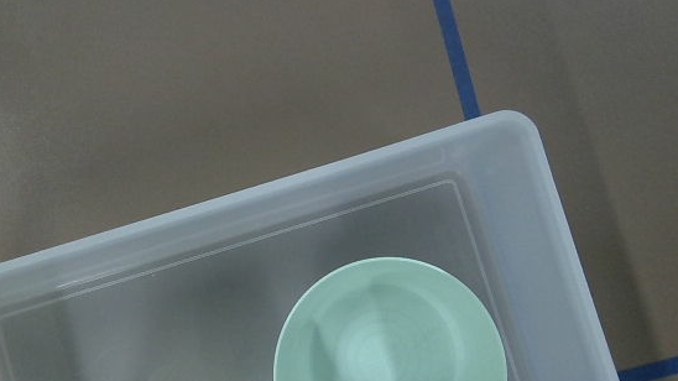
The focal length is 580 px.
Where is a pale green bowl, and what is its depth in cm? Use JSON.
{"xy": [390, 371], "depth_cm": 34.0}
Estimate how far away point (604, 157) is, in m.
0.35
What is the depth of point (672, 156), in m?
0.35
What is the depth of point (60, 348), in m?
0.35
